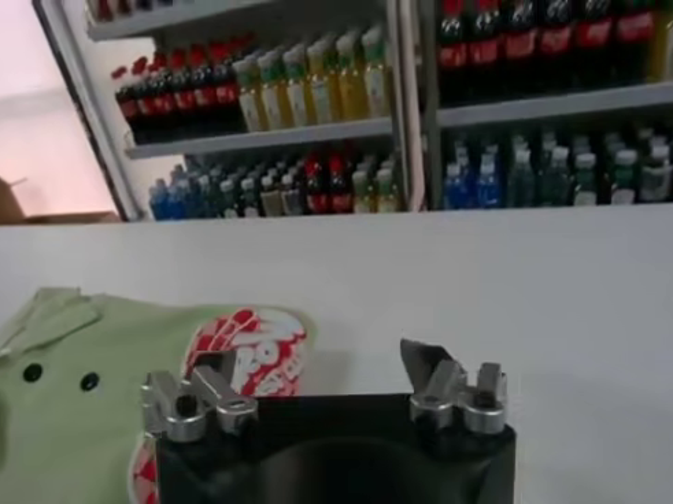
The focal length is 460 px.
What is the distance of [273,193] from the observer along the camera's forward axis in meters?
1.360

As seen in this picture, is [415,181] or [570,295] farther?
[415,181]

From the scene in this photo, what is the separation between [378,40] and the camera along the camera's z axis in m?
1.101

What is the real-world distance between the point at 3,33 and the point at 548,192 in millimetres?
2455

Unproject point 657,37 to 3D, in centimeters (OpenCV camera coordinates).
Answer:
(65.1, -43.6, 96.5)

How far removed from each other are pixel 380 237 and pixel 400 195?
0.774 metres

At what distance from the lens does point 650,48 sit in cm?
98.4

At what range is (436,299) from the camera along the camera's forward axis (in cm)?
37.9

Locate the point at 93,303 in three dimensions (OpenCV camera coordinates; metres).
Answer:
(-0.253, 0.053, 0.457)

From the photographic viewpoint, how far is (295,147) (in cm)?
150.4

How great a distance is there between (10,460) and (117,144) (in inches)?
86.28

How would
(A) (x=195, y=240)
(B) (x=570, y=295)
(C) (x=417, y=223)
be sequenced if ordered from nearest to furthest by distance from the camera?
(B) (x=570, y=295) < (C) (x=417, y=223) < (A) (x=195, y=240)

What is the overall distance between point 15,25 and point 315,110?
1.775 metres

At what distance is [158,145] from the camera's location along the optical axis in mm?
1374

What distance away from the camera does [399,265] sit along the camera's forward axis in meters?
0.433

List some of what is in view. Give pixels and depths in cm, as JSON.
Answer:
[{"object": "shirt", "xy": [30, 403], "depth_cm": 34.7}]

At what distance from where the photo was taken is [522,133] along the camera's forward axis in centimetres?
126.7

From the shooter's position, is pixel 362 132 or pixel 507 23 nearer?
pixel 507 23
